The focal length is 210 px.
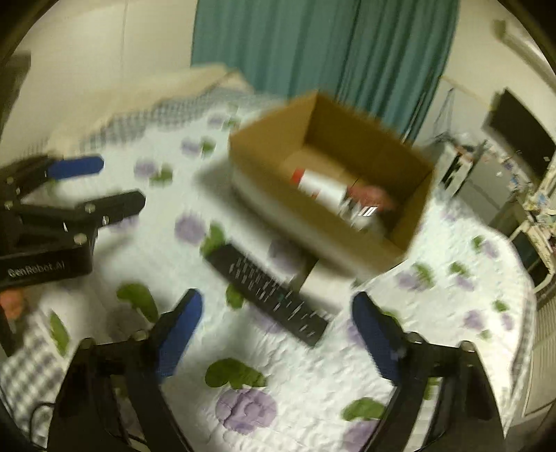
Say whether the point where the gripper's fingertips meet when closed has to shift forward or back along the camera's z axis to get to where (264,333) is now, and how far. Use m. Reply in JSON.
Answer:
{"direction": "forward", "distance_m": 0.059}

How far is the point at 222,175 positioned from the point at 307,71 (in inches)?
63.32

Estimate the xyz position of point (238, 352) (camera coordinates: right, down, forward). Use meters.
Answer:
(-0.035, 0.106, 0.170)

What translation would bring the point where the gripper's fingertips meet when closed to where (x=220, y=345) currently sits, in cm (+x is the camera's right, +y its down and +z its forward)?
(-5.2, 6.4, 4.0)

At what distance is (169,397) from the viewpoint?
12.1 cm

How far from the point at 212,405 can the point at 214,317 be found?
8.5 centimetres

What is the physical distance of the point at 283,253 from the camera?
268mm

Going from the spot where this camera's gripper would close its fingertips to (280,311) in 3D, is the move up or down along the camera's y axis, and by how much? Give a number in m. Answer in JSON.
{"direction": "down", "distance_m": 0.041}

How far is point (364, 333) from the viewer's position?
8.9cm

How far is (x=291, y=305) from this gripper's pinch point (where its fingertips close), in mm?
94

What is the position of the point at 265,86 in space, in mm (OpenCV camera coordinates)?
(-80, -988, 1194)

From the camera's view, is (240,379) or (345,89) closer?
(240,379)

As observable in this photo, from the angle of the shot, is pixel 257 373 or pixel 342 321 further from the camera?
pixel 342 321

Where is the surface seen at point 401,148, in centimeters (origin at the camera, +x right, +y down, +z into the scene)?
(18.2, -12.4, 25.7)

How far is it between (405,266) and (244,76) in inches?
52.56

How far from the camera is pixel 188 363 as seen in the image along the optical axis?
14.9 cm

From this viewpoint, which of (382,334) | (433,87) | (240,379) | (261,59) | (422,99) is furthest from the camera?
(422,99)

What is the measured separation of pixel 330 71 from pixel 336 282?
6.744 feet

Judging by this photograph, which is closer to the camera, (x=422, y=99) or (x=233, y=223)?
(x=233, y=223)

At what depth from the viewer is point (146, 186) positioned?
0.263 metres

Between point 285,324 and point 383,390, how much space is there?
0.126 m

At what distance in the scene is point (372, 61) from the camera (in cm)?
139.7

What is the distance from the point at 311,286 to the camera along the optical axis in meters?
0.228

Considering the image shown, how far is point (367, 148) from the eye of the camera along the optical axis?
0.981 feet

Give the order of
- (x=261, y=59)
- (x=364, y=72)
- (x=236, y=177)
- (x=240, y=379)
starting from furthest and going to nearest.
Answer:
(x=364, y=72)
(x=261, y=59)
(x=236, y=177)
(x=240, y=379)

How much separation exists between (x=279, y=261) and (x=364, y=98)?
7.126 feet

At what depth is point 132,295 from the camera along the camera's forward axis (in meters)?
0.166
